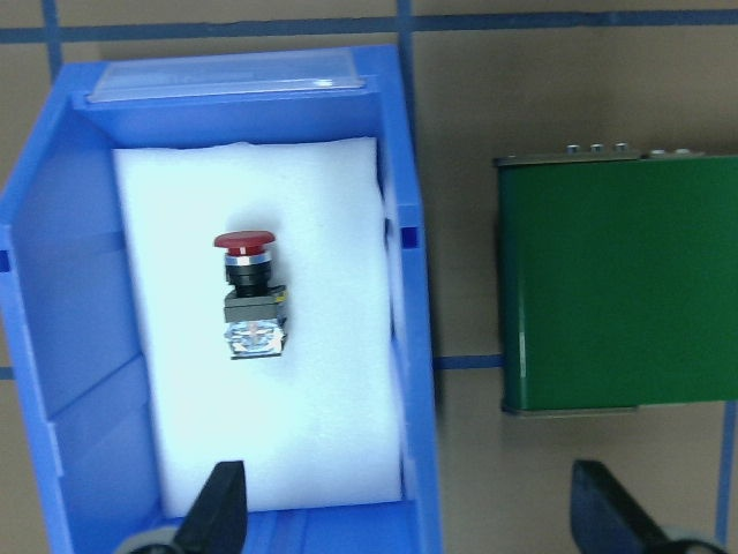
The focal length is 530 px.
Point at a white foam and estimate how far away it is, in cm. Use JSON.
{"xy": [308, 416], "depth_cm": 37.1}
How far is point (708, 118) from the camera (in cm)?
37.6
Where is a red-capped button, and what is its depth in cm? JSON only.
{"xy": [242, 242], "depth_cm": 32.0}
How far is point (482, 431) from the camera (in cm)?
41.1
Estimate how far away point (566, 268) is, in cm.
32.1
